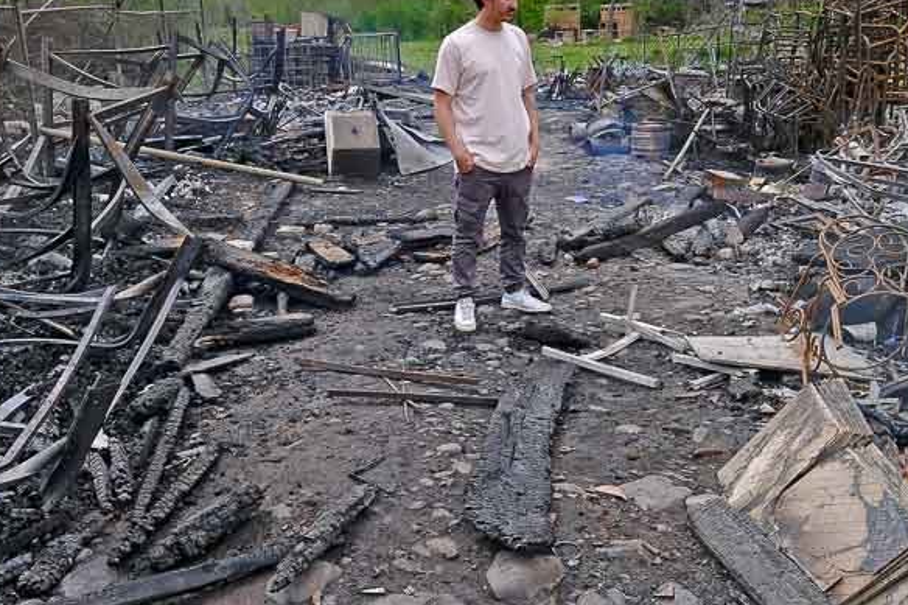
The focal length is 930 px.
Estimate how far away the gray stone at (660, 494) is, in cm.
395.3
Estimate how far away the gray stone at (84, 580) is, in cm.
335.4
